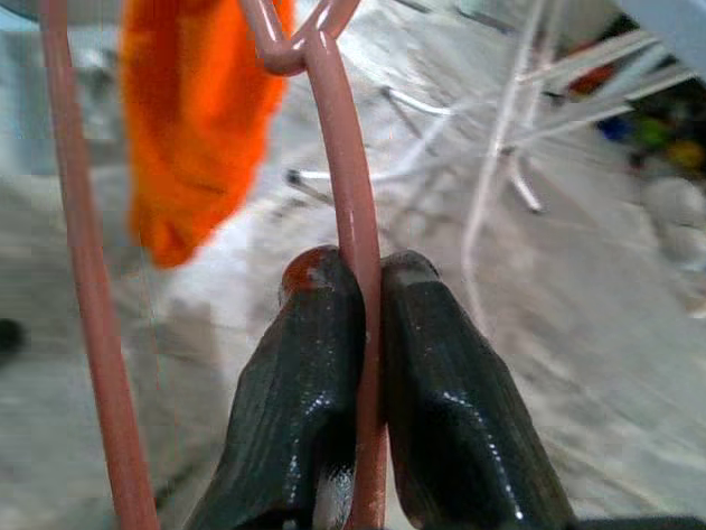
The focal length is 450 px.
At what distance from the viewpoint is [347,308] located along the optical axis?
0.070m

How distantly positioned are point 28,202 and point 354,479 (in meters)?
1.013

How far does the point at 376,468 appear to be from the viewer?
0.257ft

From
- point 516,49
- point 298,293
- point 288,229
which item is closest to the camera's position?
point 298,293

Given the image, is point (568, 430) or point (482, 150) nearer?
point (482, 150)

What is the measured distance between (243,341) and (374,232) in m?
0.804

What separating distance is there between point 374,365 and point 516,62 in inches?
31.00

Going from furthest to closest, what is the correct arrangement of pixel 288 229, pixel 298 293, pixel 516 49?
pixel 288 229 → pixel 516 49 → pixel 298 293

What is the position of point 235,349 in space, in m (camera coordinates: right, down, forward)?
(-0.218, 0.156, 0.844)

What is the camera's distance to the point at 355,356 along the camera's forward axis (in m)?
0.066

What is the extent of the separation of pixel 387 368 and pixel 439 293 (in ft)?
0.048

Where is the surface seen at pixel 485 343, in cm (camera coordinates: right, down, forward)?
(1.9, 1.1, 6.6)

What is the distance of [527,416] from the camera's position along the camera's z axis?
6.1 centimetres

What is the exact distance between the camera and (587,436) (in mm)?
1056

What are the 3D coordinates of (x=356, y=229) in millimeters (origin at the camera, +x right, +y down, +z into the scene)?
(1, -7, 88)

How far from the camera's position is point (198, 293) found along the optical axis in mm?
856

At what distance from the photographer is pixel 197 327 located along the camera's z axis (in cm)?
83.5

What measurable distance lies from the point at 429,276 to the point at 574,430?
1150 mm

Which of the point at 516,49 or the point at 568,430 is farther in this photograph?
the point at 568,430

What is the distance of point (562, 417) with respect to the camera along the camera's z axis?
1.049 meters

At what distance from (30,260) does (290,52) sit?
3.069ft

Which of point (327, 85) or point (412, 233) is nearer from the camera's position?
point (327, 85)

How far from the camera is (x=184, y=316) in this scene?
836 millimetres
